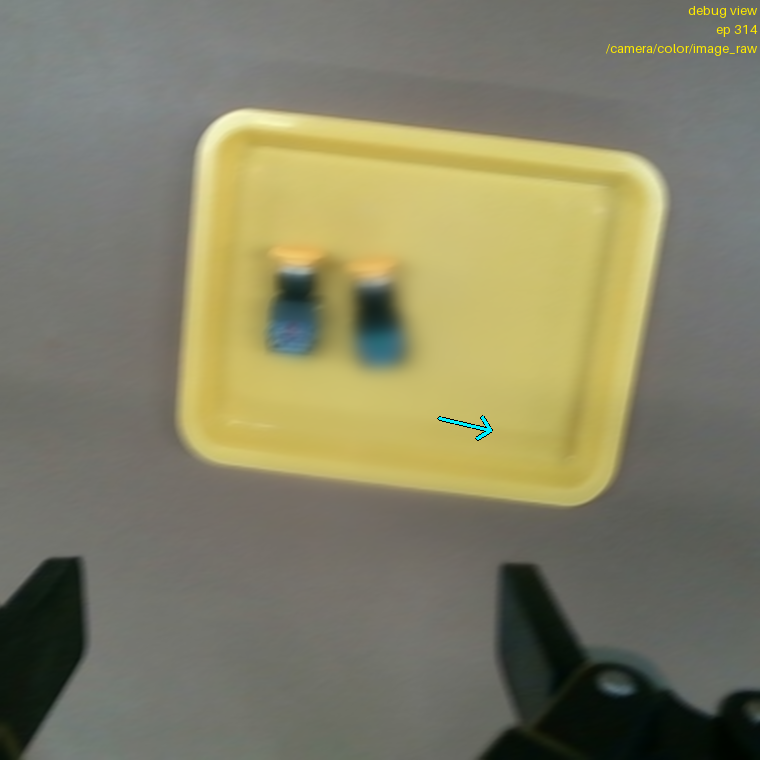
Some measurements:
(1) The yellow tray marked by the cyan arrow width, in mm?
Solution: 331 mm
